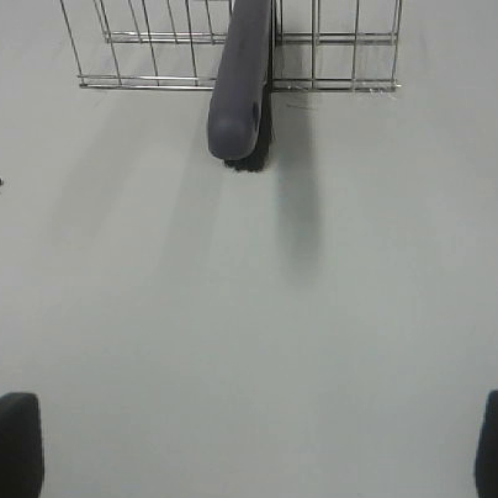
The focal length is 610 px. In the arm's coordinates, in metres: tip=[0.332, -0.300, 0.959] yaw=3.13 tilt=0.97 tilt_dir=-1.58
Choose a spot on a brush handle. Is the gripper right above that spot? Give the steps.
Brush handle: pixel (236, 105)
Going straight down, the gripper lands: below the image
Offset right in the image ~ -0.010 m
Offset up in the image ~ 0.226 m
Image right, in the arm's axes = (cos(yaw), sin(yaw)) = (cos(3.13), sin(3.13)) = (-1.000, 0.012)
Image up, in the arm's axes = (-sin(yaw), cos(yaw)) = (-0.012, -1.000)
Move = offset right * image right + offset up * image up = -0.010 * (-1.000, 0.012) + 0.226 * (-0.012, -1.000) = (0.007, -0.226) m
Target = tip + move = (0.332, -0.300) + (0.007, -0.226) = (0.339, -0.526) m
Distance to move = sqrt(0.007**2 + (-0.226)**2) = 0.226 m
Lined up (within 0.02 m)? 0.226 >= 0.02, so no
